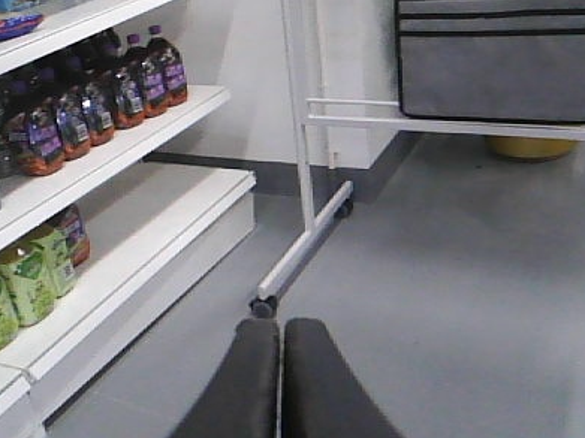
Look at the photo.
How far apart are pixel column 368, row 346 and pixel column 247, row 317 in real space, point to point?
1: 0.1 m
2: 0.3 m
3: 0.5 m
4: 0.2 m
2

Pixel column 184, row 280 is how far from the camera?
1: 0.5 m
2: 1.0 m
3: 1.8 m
3

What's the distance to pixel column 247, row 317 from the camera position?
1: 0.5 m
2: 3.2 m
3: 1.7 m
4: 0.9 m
3

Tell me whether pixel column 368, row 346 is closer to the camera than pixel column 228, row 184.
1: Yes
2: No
1

